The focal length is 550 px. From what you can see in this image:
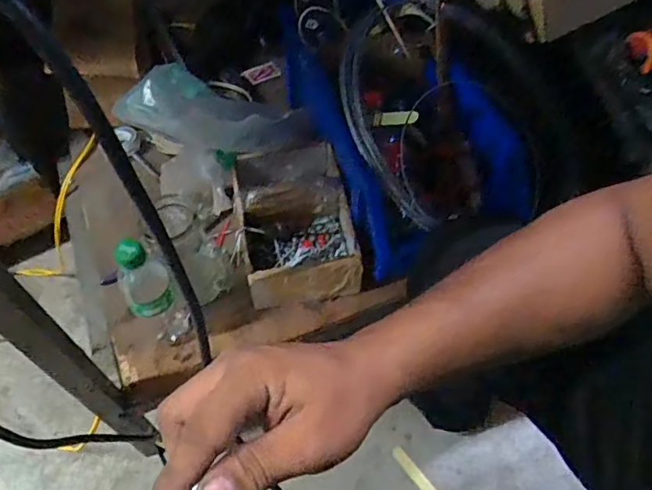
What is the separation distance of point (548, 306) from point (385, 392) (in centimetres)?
13.6

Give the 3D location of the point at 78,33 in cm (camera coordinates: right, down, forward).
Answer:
(-43.8, -37.5, 93.3)

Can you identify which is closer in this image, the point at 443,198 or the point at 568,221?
the point at 568,221

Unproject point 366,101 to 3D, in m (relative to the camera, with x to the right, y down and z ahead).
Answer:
(0.053, -0.192, 0.730)

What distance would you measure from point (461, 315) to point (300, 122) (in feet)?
1.968

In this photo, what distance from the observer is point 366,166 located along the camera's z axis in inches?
26.70

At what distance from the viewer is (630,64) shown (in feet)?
3.554

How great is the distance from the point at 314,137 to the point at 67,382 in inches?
19.93

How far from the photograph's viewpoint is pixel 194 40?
1183 millimetres

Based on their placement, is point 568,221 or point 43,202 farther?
point 43,202

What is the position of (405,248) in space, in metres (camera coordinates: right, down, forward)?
(0.100, 0.004, 0.699)

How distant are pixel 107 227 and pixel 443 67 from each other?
1.895 ft

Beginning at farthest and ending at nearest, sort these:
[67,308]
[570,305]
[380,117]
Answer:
[67,308], [380,117], [570,305]

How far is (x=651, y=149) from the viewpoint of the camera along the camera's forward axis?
0.920 m

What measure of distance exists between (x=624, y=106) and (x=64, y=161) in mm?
985

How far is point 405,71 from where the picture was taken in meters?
0.839

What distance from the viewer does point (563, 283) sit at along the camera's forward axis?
14.56 inches

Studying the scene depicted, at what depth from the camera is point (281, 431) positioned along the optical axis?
0.879 feet

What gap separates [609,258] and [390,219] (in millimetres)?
338

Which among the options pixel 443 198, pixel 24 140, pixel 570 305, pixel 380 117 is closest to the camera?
pixel 570 305

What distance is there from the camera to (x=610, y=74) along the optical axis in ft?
3.566

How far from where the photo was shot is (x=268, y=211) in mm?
762

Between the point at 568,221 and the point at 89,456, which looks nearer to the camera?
the point at 568,221
